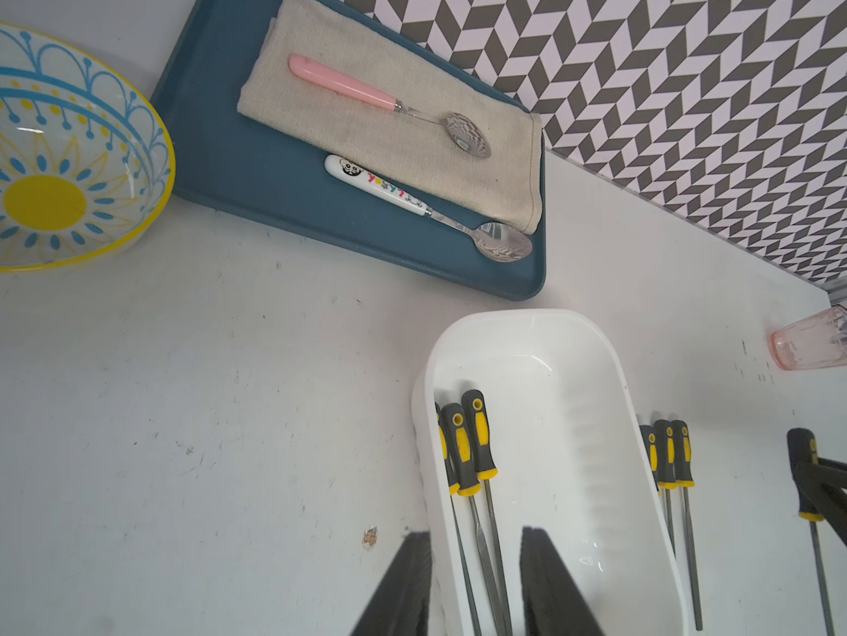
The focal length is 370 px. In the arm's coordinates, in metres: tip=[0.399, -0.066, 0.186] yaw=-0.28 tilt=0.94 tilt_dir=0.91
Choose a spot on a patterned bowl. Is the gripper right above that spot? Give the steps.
Patterned bowl: pixel (32, 149)
Going straight down, the gripper lands at: (330, 502)
Gap right in the image ≈ -0.198 m
Gap up in the image ≈ 0.188 m
Image right, in the arm's axes = (cos(yaw), sin(yaw)) = (cos(-0.28), sin(-0.28)) = (0.961, -0.276)
Image up, in the arm's axes = (-sin(yaw), cos(yaw)) = (0.276, 0.961)
Move = gap right × image right + gap up × image up = -0.198 × (0.961, -0.276) + 0.188 × (0.276, 0.961) = (-0.138, 0.235) m
New position = tip + move = (0.399, -0.066) + (-0.138, 0.235) = (0.261, 0.169) m
Length of the move = √((-0.138)² + 0.235²) = 0.273 m
Lined up (within 0.02 m)? 0.273 ≥ 0.02, so no
